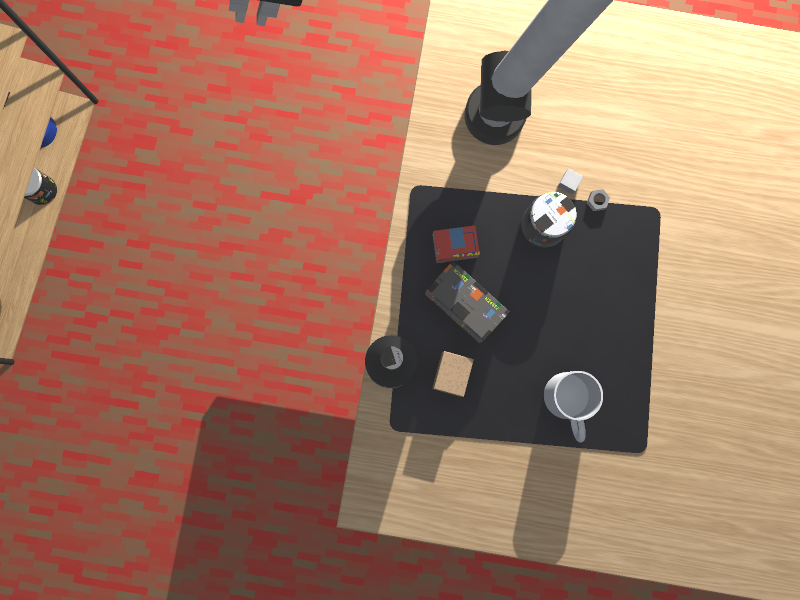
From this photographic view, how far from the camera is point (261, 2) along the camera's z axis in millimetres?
1141

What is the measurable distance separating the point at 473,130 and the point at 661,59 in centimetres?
36.1

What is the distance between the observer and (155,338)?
217.2 centimetres

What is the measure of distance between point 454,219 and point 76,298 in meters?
1.110

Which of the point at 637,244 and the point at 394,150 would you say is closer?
the point at 637,244

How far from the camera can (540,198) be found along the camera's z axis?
1428 millimetres

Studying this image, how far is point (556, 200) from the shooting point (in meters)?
1.428

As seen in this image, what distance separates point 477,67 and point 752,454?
0.803m

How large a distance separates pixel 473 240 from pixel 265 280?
2.782 ft

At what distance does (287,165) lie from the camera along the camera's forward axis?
7.302ft

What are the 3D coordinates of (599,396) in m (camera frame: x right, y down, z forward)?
(0.315, 0.152, 1.412)

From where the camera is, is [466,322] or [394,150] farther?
[394,150]

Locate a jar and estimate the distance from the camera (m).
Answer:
(548, 219), 1.425 m

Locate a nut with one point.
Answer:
(600, 194)

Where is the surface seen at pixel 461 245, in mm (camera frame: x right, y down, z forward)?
(102, -90, 1476)

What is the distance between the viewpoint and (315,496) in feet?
7.019

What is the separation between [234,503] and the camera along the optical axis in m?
2.134

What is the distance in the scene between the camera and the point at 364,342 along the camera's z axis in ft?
7.158

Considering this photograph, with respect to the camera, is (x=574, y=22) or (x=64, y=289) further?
(x=64, y=289)
